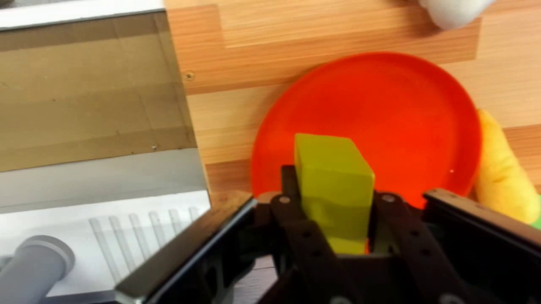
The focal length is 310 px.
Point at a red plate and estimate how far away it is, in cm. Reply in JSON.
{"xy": [380, 98], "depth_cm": 24.7}
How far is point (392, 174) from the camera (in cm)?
27.6
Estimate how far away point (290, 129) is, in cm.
25.7
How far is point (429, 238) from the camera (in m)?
0.097
